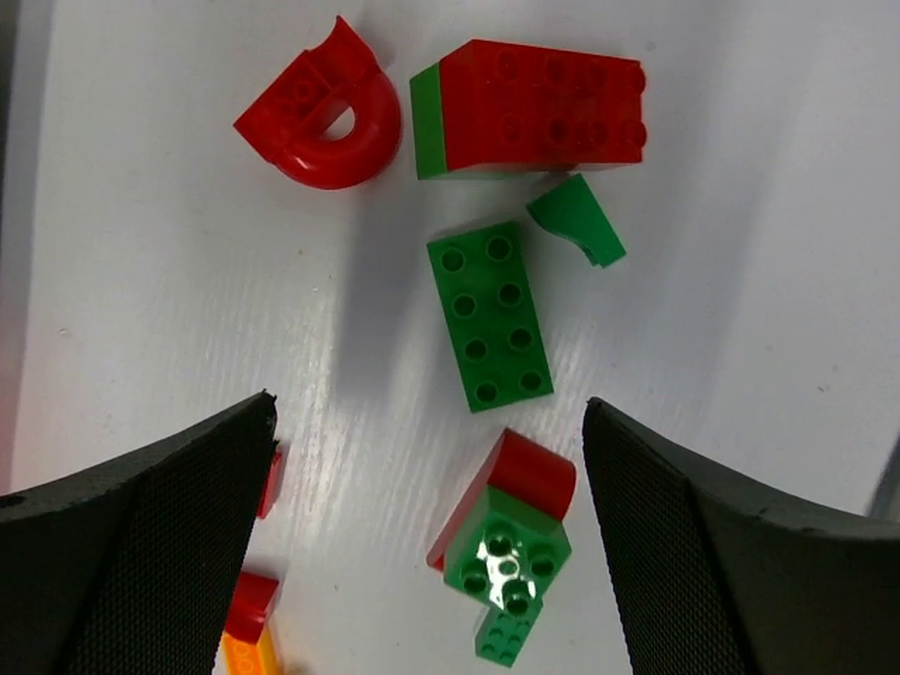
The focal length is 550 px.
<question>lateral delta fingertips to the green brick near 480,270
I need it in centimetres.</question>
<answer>right by 1.6 cm</answer>
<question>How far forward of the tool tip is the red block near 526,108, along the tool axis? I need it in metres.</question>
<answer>0.065 m</answer>
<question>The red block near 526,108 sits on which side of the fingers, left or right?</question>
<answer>right</answer>
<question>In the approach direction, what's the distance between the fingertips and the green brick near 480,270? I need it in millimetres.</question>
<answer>59 mm</answer>
